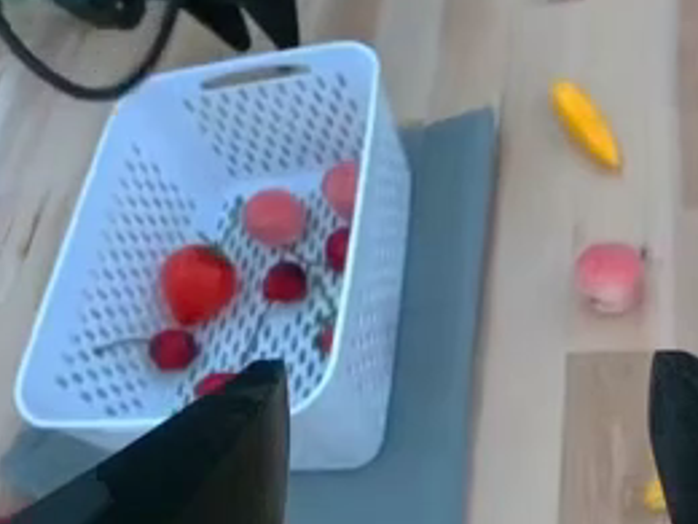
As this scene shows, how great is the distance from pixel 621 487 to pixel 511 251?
128 mm

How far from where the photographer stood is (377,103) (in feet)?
1.29

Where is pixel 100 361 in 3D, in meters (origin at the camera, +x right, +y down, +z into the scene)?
(-0.118, 0.047, 0.421)

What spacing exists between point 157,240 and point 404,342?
0.15m

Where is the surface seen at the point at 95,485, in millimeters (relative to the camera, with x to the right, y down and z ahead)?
(-21, 18, 73)

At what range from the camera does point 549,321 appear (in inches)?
15.78

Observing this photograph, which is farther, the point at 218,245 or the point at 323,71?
the point at 218,245

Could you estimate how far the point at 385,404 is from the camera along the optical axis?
15.58 inches

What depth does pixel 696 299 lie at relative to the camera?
380 mm

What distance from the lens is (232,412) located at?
89 mm

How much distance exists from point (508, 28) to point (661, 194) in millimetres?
154

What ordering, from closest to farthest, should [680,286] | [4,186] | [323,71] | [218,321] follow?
[680,286], [323,71], [218,321], [4,186]

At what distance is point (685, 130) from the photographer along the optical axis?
1.405ft

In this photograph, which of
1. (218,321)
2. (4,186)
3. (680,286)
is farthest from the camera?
(4,186)

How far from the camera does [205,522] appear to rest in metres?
0.07

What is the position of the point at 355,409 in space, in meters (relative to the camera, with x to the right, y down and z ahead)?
(0.003, 0.060, 0.359)

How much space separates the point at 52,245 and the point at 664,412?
50.3cm

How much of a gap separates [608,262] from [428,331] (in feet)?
0.30

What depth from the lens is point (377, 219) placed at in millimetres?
387

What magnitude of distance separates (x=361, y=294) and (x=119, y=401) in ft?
0.47

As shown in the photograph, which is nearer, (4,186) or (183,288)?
(183,288)

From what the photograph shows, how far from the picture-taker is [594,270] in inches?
14.99

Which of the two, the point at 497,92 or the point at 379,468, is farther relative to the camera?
the point at 497,92
